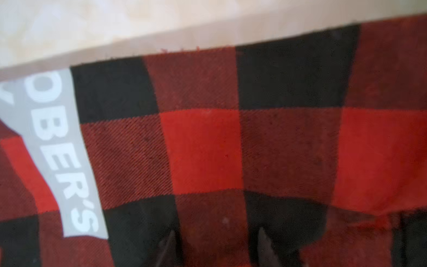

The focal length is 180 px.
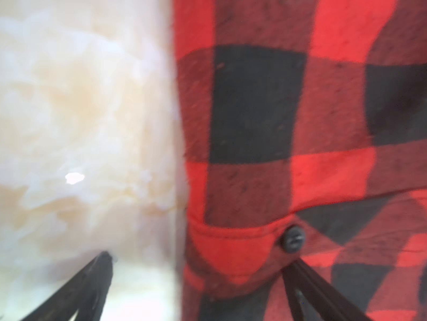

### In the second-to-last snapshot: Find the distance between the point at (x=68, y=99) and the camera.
3.4 inches.

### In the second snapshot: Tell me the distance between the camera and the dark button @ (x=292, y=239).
3.5 inches.

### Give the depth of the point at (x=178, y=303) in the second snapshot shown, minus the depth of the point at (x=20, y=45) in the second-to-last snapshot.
0.9 inches.

